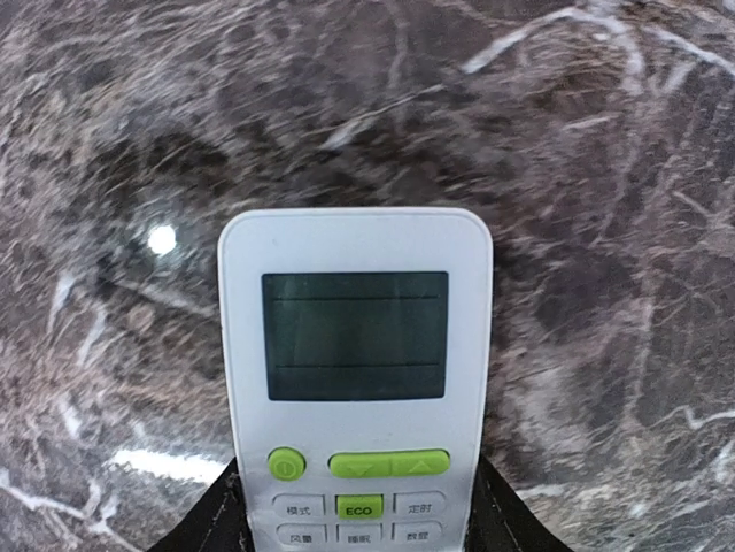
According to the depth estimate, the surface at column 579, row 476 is 3.8 inches from the camera.
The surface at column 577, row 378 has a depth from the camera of 3.7 inches.
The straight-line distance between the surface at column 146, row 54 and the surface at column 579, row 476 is 7.0 inches.
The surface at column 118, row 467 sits 4.1 inches from the camera.
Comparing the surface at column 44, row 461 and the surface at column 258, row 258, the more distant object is the surface at column 44, row 461.
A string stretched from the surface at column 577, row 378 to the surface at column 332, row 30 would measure 4.4 inches.
